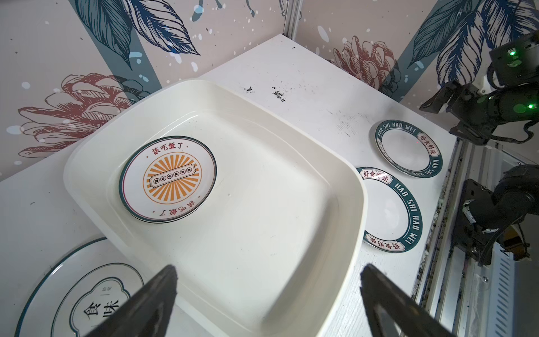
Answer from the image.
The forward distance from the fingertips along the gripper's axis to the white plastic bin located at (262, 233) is 21.0 cm.
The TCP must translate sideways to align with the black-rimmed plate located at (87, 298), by 27.2 cm left.
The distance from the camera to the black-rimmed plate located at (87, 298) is 28.7 cm.
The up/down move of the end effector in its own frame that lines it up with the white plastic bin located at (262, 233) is 18.7 cm down.
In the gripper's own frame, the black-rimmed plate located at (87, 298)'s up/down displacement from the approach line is 21.1 cm down.
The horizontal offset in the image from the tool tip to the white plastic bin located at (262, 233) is 0.7 cm left.
